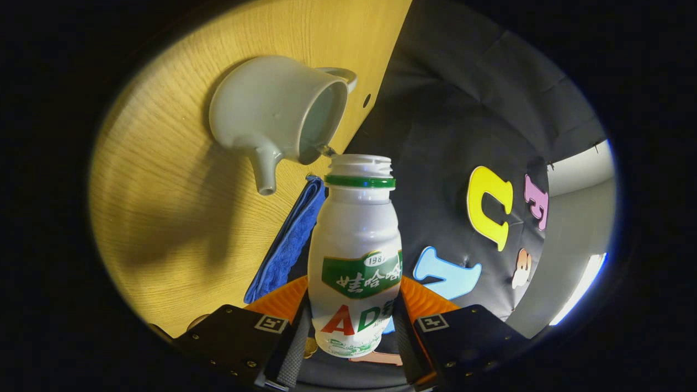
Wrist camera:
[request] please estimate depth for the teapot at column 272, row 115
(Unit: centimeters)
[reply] about 6.2 centimeters
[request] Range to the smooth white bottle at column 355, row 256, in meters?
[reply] about 0.078 meters
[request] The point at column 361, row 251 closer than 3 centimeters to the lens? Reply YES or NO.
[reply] NO
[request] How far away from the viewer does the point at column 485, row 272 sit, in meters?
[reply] about 0.409 meters
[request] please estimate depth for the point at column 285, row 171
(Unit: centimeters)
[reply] about 23.0 centimeters
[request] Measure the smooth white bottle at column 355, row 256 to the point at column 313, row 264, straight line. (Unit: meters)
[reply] about 0.027 meters
